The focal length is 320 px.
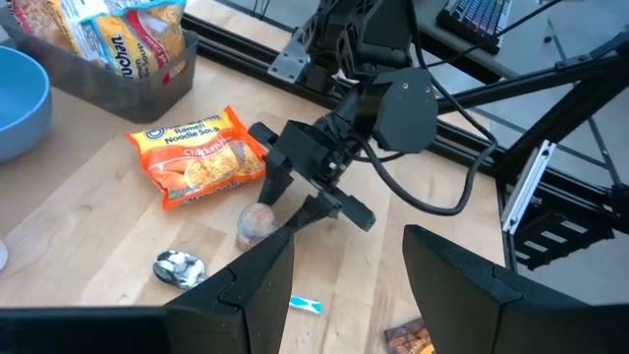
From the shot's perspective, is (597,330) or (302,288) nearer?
(597,330)

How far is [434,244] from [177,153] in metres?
0.348

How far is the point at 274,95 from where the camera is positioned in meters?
0.533

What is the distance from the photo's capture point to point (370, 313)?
0.359 m

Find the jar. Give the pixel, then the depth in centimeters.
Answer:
(257, 221), 32.6 centimeters

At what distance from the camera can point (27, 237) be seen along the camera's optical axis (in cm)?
31.2

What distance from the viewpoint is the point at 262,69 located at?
540mm

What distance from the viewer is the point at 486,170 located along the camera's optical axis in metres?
0.559

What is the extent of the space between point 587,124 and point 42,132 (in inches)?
134.86

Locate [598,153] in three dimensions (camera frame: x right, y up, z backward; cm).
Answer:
(212.9, 20.1, -238.9)

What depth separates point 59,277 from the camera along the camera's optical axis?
29.9cm

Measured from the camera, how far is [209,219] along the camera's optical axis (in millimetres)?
374

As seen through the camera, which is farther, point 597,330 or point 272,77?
point 272,77

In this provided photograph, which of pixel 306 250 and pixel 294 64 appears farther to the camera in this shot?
pixel 294 64

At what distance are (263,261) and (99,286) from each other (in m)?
0.310

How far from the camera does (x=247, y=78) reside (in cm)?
54.2

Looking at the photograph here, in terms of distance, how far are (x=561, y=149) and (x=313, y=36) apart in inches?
100.47

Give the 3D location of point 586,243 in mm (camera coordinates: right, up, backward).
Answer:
(502, -117, -588)
